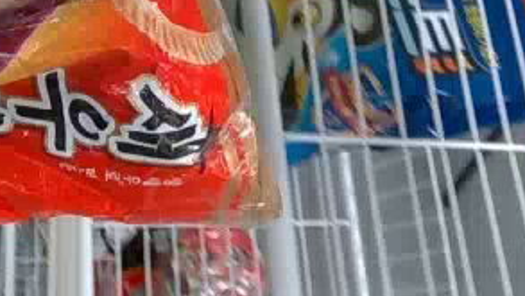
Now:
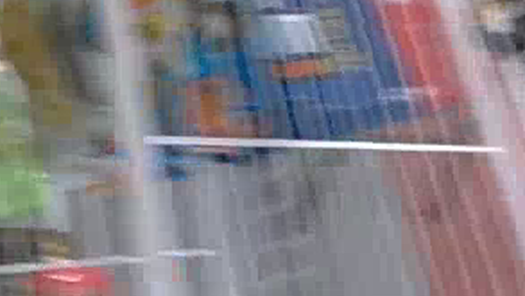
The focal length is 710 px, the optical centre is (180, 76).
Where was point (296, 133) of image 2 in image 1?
[432, 127]
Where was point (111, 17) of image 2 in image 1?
[257, 30]
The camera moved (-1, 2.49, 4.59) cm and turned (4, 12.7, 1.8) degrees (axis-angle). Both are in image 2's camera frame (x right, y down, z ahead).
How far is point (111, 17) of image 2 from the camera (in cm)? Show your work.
Match in image 1: (257, 30)
Lens distortion: small
Without the rotation = (257, 30) rotated by (-4, -12.7, -1.8) degrees = (98, 80)
Shift in y = 80 - 17 = 63 px
Pixels from centre = 80 - 76 = 4 px
Depth = (focal length * move down - pixels from centre * move ahead) / shift = (710 * 2.49 - 4 * 4.59) / 63 = (1767.9 - 18.36) / 63 = 1749.54 / 63 = 27.8 cm
